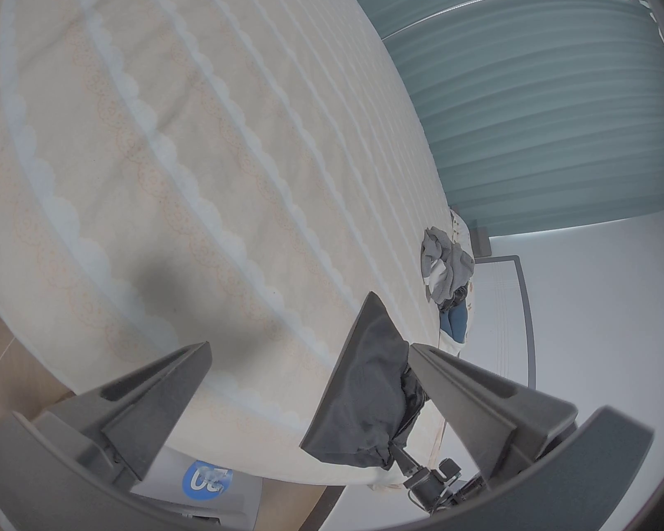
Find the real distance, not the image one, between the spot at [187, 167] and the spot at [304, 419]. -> 9.8 inches
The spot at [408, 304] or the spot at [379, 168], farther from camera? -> The spot at [408, 304]
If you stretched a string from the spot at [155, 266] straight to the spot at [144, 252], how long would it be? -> 0.4 inches
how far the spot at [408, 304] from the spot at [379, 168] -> 11.0 inches
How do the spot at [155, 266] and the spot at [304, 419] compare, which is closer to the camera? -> The spot at [155, 266]
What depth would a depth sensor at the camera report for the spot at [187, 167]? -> 4.6 inches
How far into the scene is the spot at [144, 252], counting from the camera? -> 3.8 inches
